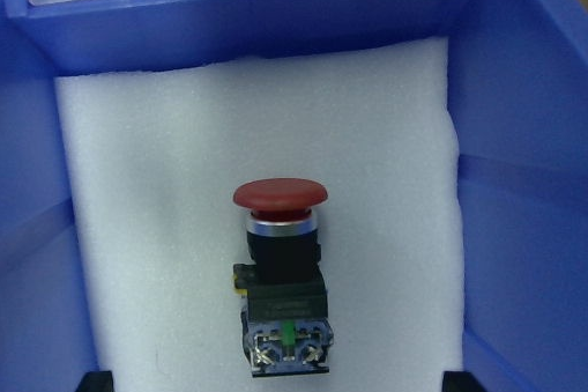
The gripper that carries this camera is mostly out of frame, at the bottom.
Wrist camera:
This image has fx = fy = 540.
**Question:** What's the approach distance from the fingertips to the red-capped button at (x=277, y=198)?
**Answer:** 51 mm forward.

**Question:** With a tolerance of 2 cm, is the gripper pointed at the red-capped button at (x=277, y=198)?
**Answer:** No.

